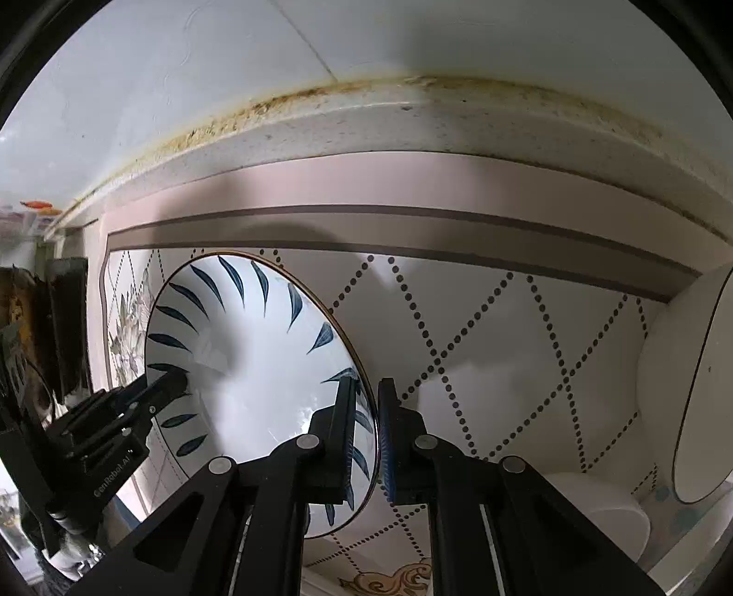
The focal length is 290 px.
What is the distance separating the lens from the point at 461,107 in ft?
0.267

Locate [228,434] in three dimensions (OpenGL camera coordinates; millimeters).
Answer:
(-98, -95, -167)

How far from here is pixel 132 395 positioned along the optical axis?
143mm

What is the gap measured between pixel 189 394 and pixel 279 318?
0.108m

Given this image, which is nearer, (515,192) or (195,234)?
(515,192)

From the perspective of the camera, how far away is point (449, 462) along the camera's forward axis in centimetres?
6.2

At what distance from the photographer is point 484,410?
12.2cm

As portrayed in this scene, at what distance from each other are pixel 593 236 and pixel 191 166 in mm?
233

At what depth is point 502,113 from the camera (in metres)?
0.078

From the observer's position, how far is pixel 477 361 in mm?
123

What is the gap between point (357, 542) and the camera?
14.4 centimetres

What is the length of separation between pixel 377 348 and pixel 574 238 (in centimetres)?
11.2

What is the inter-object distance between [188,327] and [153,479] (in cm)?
25.8

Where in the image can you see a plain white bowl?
[606, 517]

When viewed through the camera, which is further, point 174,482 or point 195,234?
point 174,482

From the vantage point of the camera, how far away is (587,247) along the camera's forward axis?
104 mm

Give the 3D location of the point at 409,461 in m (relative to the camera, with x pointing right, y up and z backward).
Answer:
(0.012, -0.044, -0.068)

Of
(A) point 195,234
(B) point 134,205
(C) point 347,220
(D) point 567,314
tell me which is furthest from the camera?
(B) point 134,205
